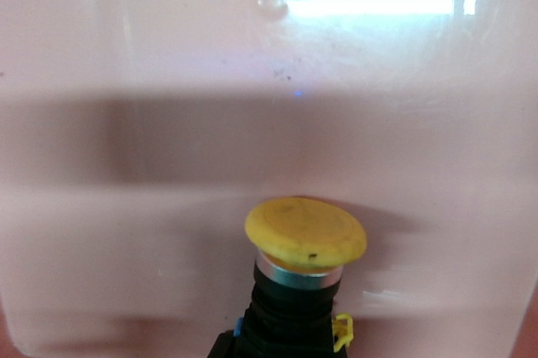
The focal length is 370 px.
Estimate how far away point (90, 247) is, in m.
0.148
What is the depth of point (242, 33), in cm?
11.8
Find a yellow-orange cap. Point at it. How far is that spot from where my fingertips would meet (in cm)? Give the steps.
Where the fingertips would meet: pixel (280, 354), depth ≈ 16.4 cm
Yellow-orange cap: pixel (307, 233), depth ≈ 12.6 cm
Forward = object depth - fingertip depth = 12.6 - 16.4 = -3.8 cm
Right of the fingertips ≈ 1.2 cm
Down from the fingertips ≈ -5.6 cm
Total distance = √(forward² + right² + down²) = √((-3.8)² + 1.2² + (-5.6)²) = 6.9 cm
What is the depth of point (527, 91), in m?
0.120
